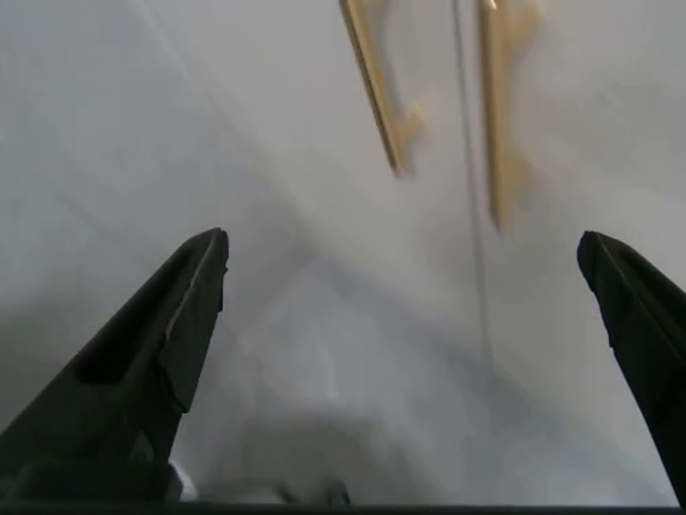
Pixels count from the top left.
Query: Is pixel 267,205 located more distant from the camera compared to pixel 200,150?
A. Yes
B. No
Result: A. Yes
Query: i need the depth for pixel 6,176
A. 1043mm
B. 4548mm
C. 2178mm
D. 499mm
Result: D. 499mm
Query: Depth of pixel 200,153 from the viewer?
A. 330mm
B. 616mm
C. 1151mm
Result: B. 616mm
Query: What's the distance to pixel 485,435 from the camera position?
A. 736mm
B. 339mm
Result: A. 736mm
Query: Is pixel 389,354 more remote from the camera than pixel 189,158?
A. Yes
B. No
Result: A. Yes
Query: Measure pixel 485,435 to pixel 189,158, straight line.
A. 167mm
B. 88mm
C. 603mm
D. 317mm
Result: C. 603mm
